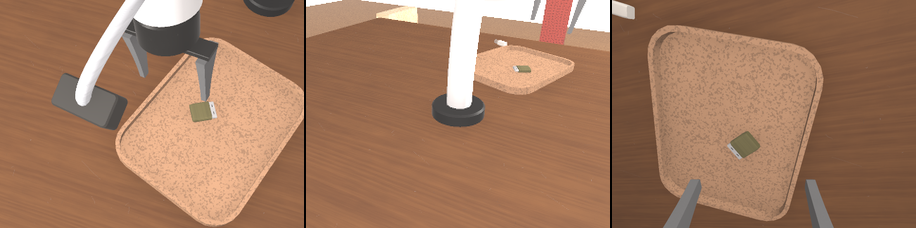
Input: Compute the depth of pixel 836,73 in camera coordinates. [m]
Output: around 0.207 meters
Input: 0.11 meters — is the tray at 727,106 closer than that to the camera?
Output: nope
Input: the depth at the plug at 743,145, in m?
Output: around 0.250 meters
Input: Tell me the distance between the camera and pixel 637,221. [m]
Output: around 0.382 meters
Input: Let me know the depth of pixel 782,123. [m]
Output: around 0.238 meters
Input: Quick one: pixel 620,104 or pixel 710,69, which is farther out from the camera?
Output: pixel 620,104
Input: i need the depth for pixel 731,128
[m]
Output: around 0.254 meters
Input: Pixel 760,141 — depth, in m?
Output: around 0.254 meters
